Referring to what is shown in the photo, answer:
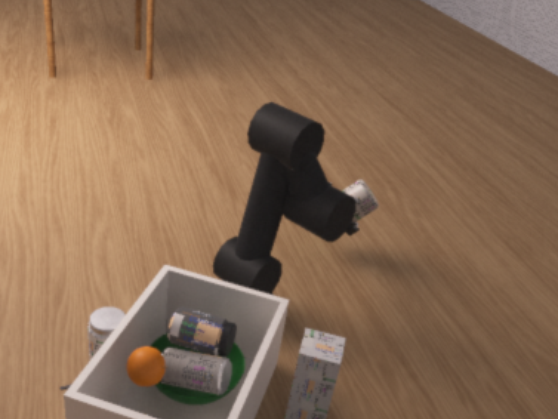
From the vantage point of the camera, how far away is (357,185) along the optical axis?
1.59 meters

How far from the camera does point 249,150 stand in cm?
216.0

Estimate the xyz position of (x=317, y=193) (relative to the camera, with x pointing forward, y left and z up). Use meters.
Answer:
(1.273, -0.076, 0.032)

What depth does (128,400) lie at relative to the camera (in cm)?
113.8

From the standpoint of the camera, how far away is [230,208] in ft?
5.93

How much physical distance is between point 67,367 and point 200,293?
0.978 ft

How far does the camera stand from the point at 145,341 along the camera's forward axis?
3.932ft

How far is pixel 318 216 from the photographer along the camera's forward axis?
4.133 feet

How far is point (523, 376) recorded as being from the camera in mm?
1362

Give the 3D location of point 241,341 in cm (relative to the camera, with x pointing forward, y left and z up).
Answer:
(126.6, 7.6, -26.9)

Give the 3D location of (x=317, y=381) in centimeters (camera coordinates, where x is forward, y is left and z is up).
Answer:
(103.5, -6.5, -28.7)

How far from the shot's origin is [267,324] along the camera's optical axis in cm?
122.8

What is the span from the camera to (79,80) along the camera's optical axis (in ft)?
8.20
